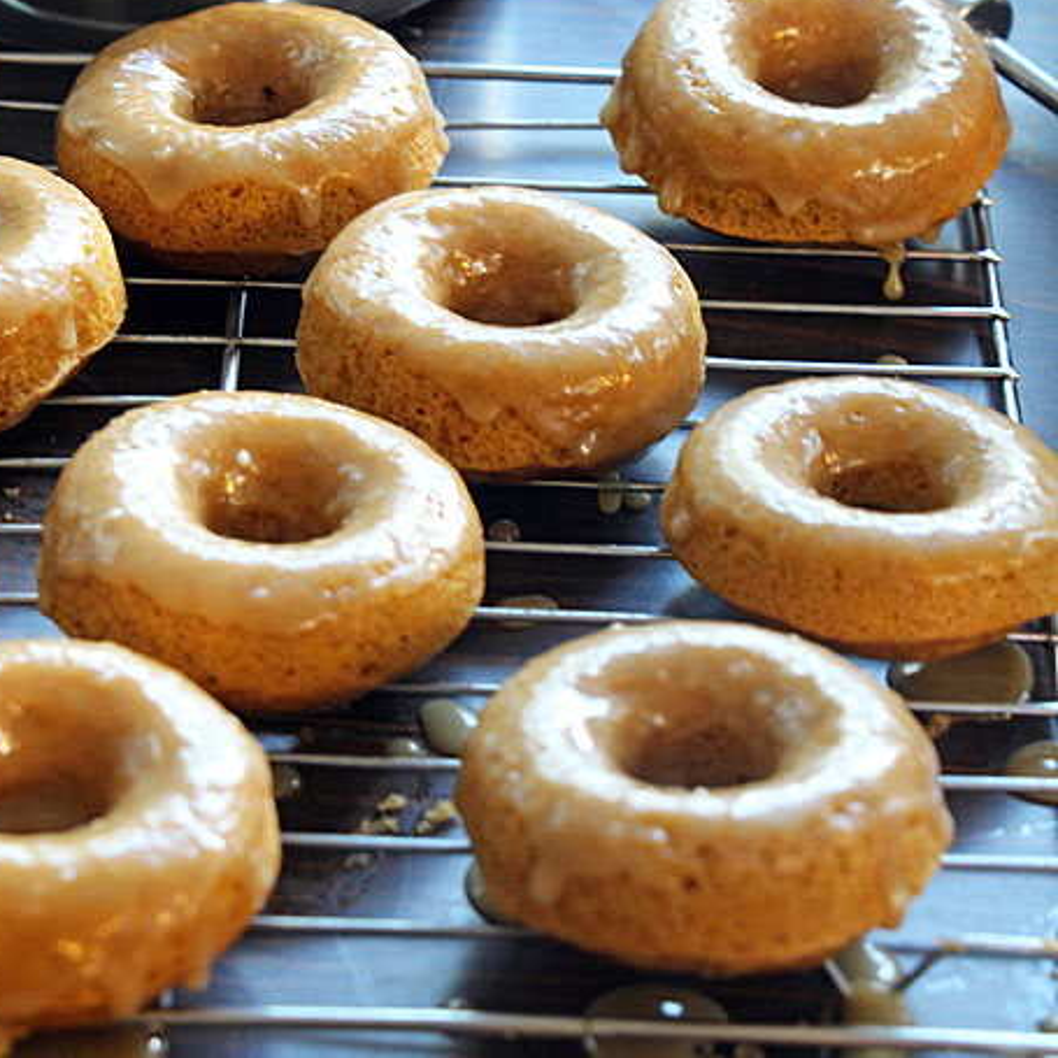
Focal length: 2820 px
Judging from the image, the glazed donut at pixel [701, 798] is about 8cm long.
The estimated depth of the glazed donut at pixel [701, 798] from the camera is 46cm.
